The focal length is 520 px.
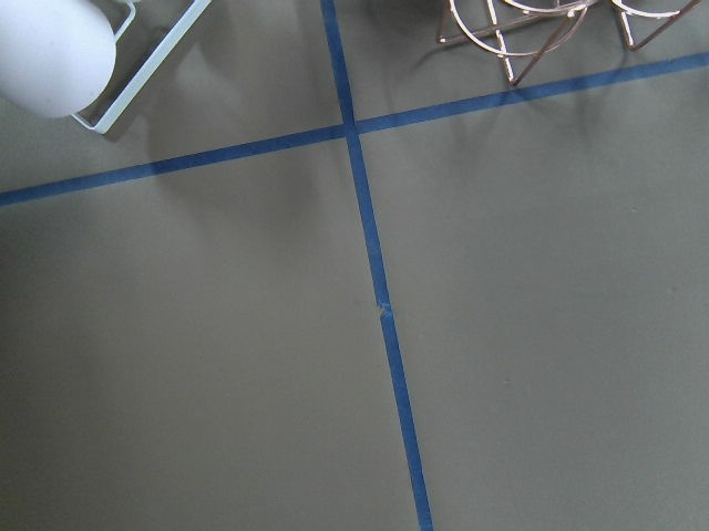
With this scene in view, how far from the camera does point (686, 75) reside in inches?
14.42

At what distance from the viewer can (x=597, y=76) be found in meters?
0.37

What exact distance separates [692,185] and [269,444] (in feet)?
1.19

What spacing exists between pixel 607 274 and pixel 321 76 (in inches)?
9.94

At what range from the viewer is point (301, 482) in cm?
38.5

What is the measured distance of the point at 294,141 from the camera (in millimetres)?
379

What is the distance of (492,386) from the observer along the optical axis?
1.239 feet

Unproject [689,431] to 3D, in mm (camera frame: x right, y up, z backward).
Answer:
(243, -119, -372)

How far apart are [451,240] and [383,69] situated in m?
0.13

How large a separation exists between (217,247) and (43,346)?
15.4 cm

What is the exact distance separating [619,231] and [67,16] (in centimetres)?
36.9

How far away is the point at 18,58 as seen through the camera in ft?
0.82

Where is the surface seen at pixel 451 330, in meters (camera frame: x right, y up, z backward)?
(0.071, -0.045, -0.378)

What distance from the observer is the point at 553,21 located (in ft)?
1.21

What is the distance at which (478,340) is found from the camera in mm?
377

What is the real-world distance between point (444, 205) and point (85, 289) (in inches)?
10.85

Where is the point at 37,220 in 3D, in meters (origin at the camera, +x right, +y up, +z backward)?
(-0.240, 0.036, -0.389)

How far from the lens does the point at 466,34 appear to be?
12.39 inches
